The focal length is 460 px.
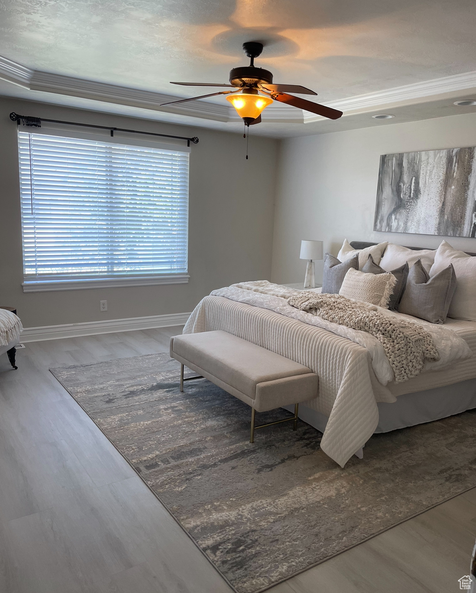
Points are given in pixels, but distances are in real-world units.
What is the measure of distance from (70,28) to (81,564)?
300cm

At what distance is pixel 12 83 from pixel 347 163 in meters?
3.42

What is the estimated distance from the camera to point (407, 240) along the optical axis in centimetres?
466

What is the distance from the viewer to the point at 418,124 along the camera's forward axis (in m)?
4.45

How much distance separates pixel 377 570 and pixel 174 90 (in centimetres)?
410

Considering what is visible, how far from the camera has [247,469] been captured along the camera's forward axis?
2572 millimetres

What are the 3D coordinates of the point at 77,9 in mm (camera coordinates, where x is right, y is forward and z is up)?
(-913, 2607, 1635)

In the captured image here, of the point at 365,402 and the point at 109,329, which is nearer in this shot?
the point at 365,402

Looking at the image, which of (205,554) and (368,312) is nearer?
(205,554)

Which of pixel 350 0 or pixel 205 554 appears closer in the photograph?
pixel 205 554

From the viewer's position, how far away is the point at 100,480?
2416mm

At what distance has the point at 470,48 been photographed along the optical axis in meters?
2.92

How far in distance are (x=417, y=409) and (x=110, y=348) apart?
2.94 metres

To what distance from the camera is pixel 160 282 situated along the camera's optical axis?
18.2 feet

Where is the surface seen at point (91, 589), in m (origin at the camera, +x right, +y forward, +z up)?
(-0.55, 1.72, -1.10)

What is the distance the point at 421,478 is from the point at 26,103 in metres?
4.60

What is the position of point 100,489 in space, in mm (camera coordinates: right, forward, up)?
(-703, 2346, -986)

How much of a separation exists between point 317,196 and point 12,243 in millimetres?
3453

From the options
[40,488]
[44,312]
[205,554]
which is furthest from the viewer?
[44,312]

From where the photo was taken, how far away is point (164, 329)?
5.44 m

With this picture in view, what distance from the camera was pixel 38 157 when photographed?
15.0 ft

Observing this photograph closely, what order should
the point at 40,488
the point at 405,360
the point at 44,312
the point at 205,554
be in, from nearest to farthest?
the point at 205,554 → the point at 40,488 → the point at 405,360 → the point at 44,312

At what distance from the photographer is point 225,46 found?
312cm
